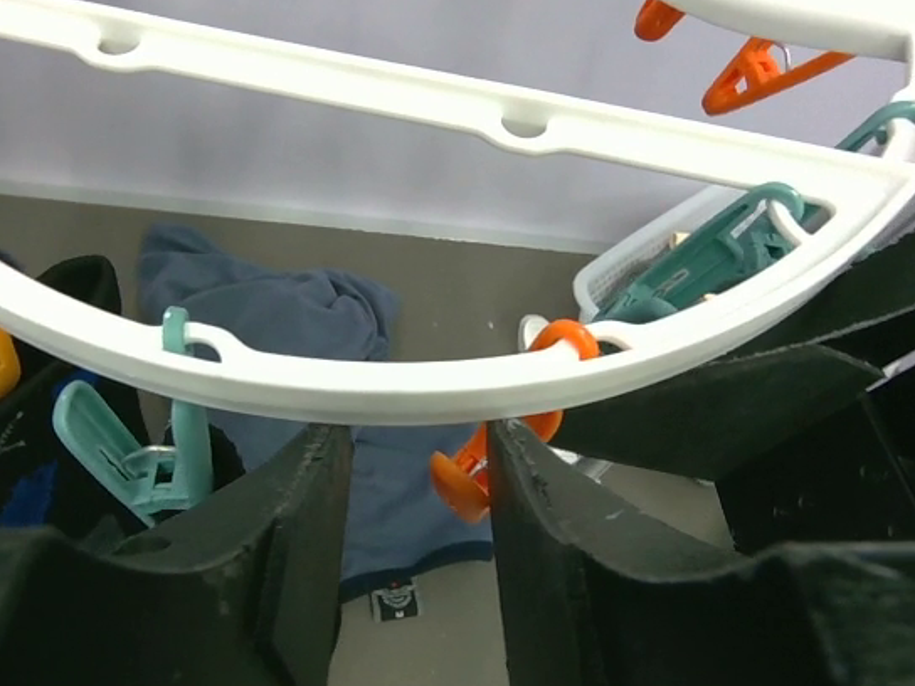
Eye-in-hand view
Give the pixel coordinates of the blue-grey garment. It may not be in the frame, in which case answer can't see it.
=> <288, 337>
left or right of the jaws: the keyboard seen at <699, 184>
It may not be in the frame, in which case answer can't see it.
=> can't see it
